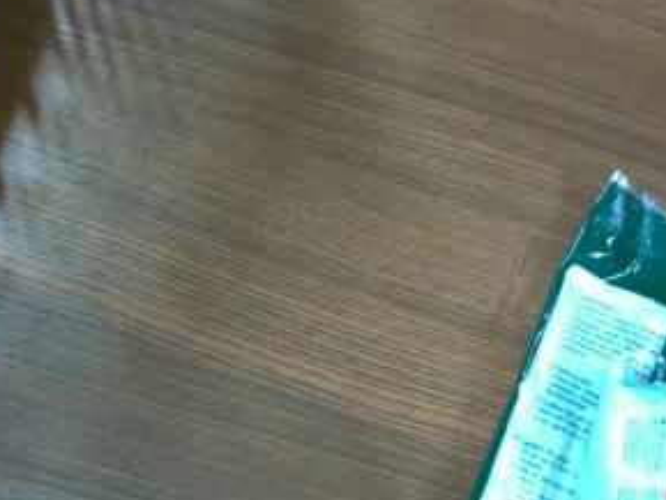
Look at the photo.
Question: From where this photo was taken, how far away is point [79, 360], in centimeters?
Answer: Estimated at 31.2 centimeters.

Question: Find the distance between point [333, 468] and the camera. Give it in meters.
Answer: 0.316 meters from the camera.

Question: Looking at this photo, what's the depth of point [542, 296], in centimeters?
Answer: About 33.2 centimeters.

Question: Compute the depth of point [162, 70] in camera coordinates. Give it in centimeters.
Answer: It's about 32.8 centimeters away.

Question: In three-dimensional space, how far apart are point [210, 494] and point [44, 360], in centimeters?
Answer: Roughly 8.8 centimeters in a straight line.

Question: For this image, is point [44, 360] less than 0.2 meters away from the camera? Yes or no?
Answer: No.

